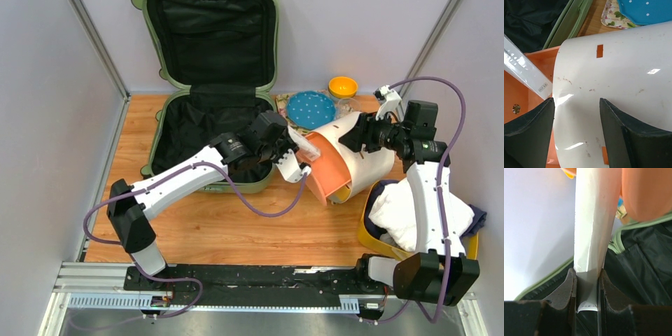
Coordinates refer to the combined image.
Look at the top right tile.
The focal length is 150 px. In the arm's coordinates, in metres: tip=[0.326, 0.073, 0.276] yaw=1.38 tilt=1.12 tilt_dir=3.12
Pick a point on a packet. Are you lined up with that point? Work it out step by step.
Packet: at (509, 59)
Where the gripper would land if lowered vertically: (577, 102)
Offset right in the picture ≈ -0.093 m
Offset up in the picture ≈ 0.057 m
Picture right, in the arm's axes = (cos(yaw), sin(yaw)) = (cos(1.38), sin(1.38)) = (0.190, 0.982)
Picture up, in the arm's axes = (-sin(yaw), cos(yaw)) = (-0.982, 0.190)
Move = offset right * picture right + offset up * picture up = -0.093 * (0.190, 0.982) + 0.057 * (-0.982, 0.190) = (-0.074, -0.080) m
Goal = tip + move = (0.326, 0.073) + (-0.074, -0.080) = (0.252, -0.007) m
Distance to move = sqrt((-0.074)^2 + (-0.080)^2) = 0.109 m
Lined up (within 0.02 m)? 0.109 >= 0.02, so no
